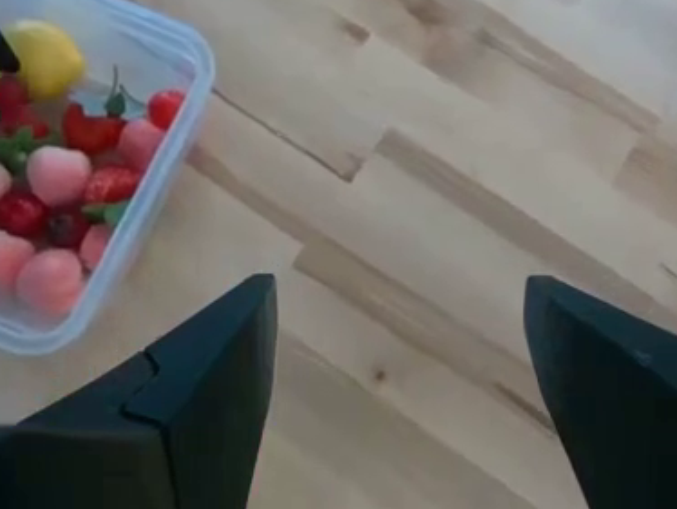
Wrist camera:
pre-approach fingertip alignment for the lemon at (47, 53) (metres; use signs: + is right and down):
[-0.179, -0.018]
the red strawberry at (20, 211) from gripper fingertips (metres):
0.271
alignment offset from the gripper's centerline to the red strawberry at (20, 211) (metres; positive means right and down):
[-0.188, 0.057]
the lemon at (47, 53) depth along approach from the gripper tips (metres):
0.226
